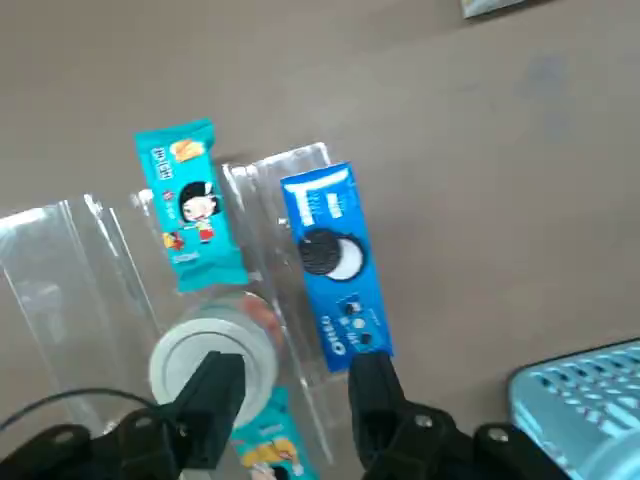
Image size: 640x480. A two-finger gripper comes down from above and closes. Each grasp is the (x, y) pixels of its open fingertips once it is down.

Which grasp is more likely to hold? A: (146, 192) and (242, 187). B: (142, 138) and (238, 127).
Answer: A

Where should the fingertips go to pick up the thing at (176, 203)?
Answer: [[150, 205], [245, 197]]

